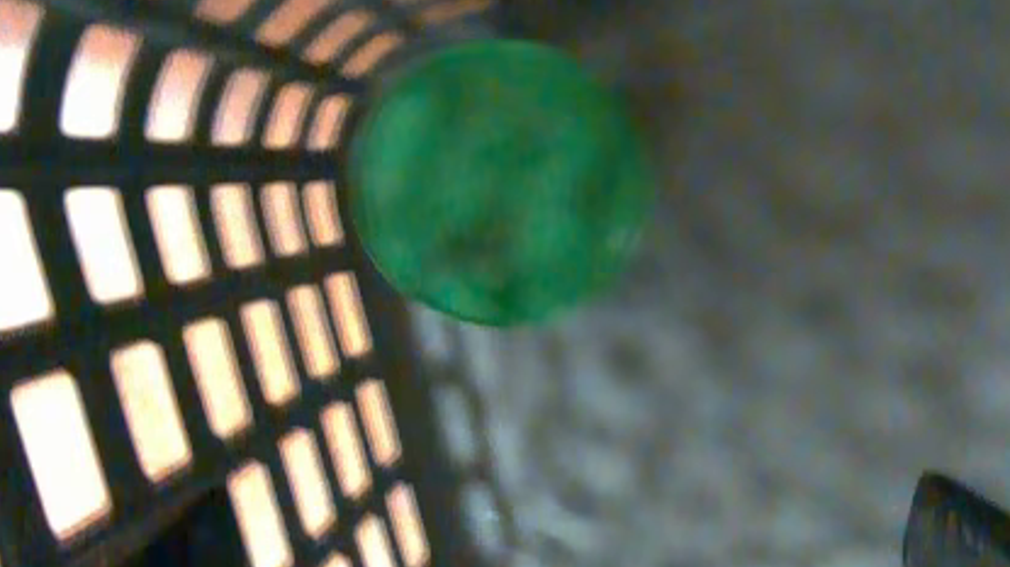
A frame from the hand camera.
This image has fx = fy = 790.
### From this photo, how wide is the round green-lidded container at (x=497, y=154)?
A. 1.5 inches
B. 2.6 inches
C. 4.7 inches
B.

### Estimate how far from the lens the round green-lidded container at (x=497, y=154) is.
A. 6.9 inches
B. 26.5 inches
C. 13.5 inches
A.

